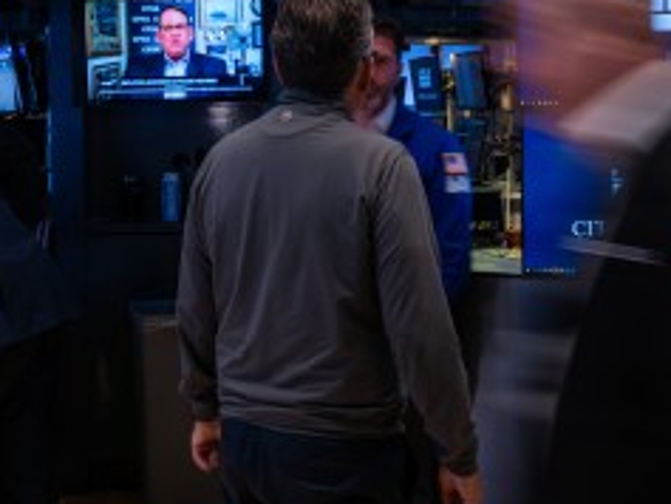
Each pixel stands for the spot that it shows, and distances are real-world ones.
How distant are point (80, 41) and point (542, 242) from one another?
7.71ft

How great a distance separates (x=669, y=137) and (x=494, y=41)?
508cm

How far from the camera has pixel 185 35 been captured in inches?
204

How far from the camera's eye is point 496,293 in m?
3.69

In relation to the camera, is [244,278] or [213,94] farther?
[213,94]

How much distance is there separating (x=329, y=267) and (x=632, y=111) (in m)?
0.56

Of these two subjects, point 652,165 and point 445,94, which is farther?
point 445,94

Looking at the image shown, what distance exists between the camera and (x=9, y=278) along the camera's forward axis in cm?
351

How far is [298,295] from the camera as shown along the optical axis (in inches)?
88.1

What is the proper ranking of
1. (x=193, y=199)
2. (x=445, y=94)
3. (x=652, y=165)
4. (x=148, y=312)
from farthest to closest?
1. (x=445, y=94)
2. (x=148, y=312)
3. (x=193, y=199)
4. (x=652, y=165)

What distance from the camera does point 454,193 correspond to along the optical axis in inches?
135

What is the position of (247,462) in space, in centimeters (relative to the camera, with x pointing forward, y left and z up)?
(231, 15, -36)

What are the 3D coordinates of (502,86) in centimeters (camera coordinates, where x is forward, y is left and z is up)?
(595, -76, 75)

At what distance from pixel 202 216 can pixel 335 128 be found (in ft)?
1.05

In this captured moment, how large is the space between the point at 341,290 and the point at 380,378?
168mm

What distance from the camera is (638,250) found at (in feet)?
6.50

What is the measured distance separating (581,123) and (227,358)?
750 mm

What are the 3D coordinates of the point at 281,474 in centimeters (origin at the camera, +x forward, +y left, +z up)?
(226, 9, -37)

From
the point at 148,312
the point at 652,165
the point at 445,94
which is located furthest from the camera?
the point at 445,94

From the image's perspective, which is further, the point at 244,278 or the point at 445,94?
the point at 445,94

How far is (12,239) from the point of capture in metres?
3.56

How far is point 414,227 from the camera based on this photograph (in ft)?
7.22

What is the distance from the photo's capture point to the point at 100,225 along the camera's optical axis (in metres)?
5.27
